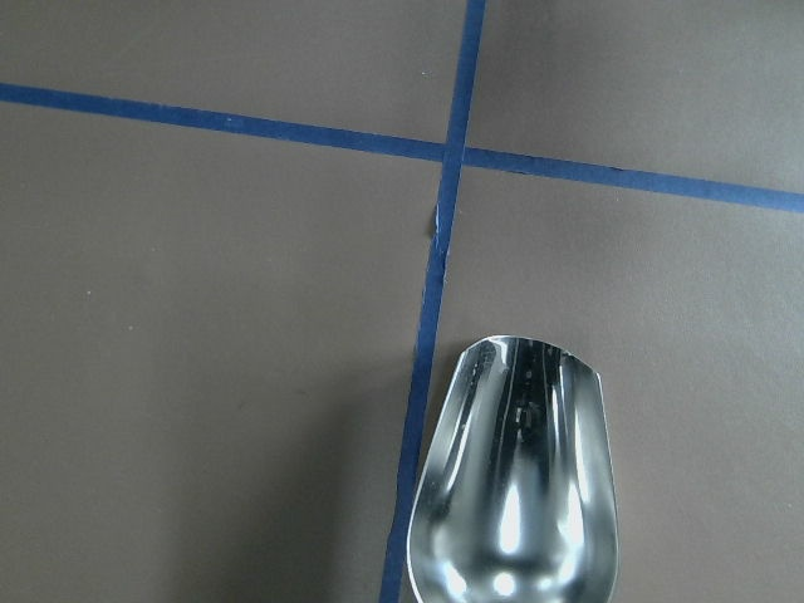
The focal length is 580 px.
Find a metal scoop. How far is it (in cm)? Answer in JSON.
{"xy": [515, 518], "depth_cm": 28.5}
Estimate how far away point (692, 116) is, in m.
0.31
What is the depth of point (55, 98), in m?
0.32
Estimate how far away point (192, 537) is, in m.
0.31
